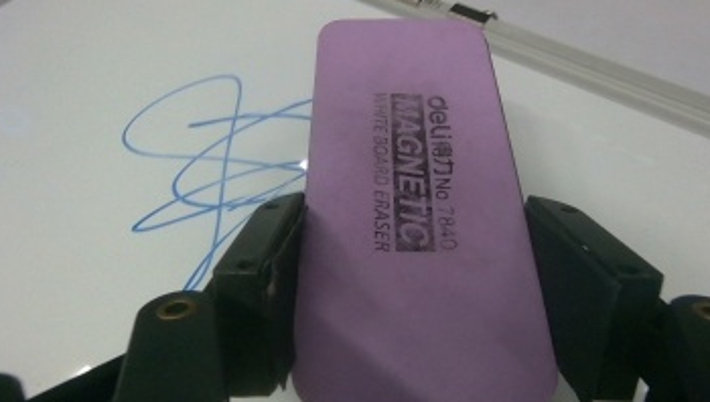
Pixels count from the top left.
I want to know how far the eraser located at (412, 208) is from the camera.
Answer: 9.5 centimeters
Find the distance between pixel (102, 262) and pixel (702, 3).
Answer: 27.7 centimeters
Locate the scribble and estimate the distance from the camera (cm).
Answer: (209, 163), 17.6 centimeters
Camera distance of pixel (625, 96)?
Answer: 16.2 centimeters
